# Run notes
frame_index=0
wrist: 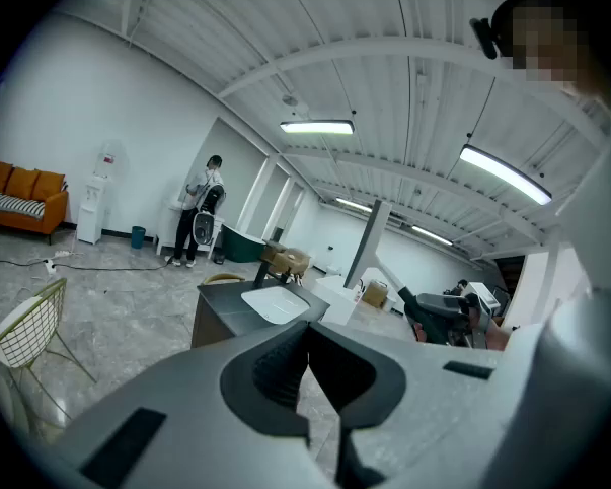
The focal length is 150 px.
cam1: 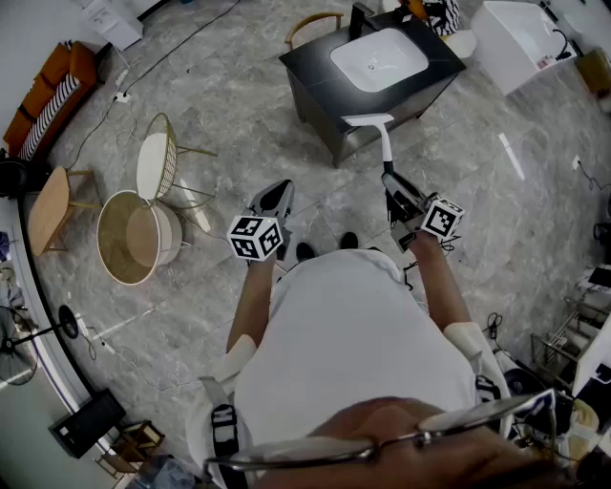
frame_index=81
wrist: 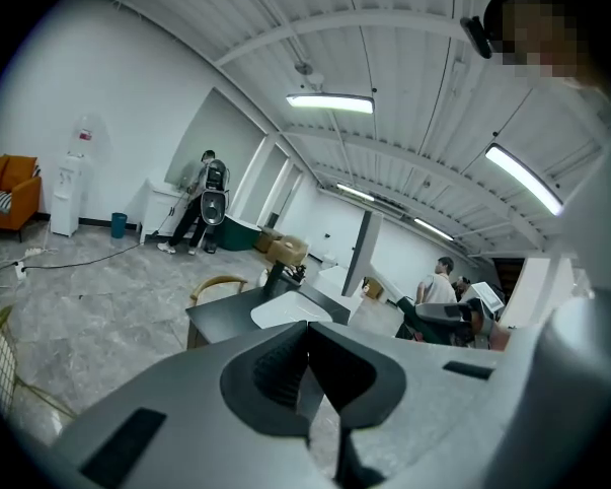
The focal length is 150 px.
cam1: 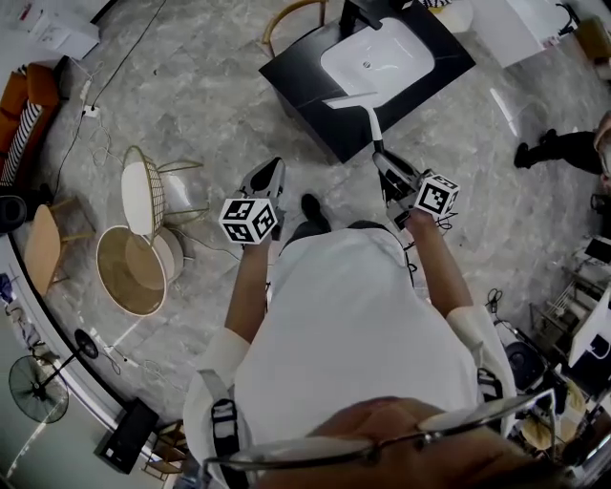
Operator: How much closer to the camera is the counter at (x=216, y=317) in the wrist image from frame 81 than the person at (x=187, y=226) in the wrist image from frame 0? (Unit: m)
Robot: 1.34 m
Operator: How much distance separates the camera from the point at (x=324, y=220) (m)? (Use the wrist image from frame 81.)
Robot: roughly 4.98 m
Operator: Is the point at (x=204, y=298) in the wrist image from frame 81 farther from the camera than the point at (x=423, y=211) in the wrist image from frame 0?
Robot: nope
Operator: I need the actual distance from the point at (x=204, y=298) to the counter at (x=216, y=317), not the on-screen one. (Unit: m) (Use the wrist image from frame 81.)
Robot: roughly 1.20 m
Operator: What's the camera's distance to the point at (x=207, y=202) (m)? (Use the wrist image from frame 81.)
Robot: roughly 1.67 m
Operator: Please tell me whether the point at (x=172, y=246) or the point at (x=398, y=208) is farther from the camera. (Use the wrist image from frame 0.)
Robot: the point at (x=398, y=208)
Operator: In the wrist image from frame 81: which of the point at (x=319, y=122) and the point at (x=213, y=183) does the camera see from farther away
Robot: the point at (x=319, y=122)
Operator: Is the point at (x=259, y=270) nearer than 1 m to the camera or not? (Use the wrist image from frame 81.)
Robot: nope
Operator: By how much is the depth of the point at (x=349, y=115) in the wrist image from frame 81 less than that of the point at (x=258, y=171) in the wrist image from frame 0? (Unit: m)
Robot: 1.51 m
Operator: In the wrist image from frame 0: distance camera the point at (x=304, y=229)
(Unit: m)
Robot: roughly 5.38 m
